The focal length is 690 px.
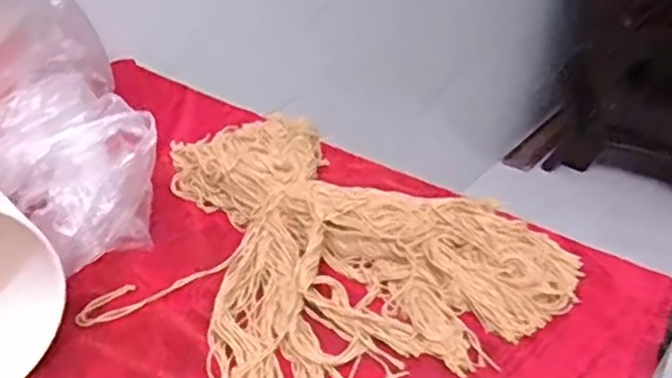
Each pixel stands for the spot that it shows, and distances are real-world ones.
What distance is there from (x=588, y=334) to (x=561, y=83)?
1.501 meters

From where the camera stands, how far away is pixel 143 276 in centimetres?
58.7

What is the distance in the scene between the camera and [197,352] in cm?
51.6

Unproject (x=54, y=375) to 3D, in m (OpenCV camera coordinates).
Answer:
(-0.200, 0.133, 0.491)

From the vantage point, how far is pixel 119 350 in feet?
1.691

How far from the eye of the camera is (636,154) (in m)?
2.134

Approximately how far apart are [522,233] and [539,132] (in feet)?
5.598

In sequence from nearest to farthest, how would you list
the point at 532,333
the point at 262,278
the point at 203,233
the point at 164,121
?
the point at 532,333 → the point at 262,278 → the point at 203,233 → the point at 164,121

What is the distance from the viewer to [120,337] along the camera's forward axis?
1.725ft

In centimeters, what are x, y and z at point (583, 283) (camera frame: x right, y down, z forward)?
(20.4, 7.8, 56.7)

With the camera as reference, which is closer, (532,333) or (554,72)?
(532,333)

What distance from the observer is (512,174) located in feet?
7.982

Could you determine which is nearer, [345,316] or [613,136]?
[345,316]

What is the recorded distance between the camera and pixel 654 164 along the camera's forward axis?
2.130 m

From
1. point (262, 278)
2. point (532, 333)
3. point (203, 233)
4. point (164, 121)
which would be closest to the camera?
point (532, 333)

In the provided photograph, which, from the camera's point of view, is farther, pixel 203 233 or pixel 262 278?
pixel 203 233

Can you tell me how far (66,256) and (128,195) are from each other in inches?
2.81

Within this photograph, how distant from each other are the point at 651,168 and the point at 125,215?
1.948 m

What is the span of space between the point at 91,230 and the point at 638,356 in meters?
0.444

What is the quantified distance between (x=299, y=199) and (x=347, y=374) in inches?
7.05

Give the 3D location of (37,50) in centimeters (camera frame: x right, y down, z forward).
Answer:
(-31.2, -14.5, 73.5)

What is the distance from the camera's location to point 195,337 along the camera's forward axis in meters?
0.530

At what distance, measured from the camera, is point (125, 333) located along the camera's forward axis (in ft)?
1.736
